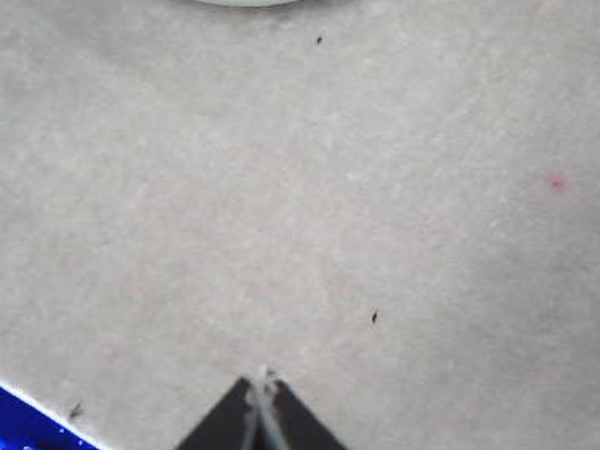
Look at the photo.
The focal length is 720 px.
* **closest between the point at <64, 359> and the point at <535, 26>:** point at <64, 359>
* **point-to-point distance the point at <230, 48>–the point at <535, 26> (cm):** 18.6
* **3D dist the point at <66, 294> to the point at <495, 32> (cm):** 29.4
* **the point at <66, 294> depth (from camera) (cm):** 37.4
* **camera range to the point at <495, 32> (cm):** 44.7
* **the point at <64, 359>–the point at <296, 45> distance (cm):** 22.2
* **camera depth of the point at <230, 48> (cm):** 42.3
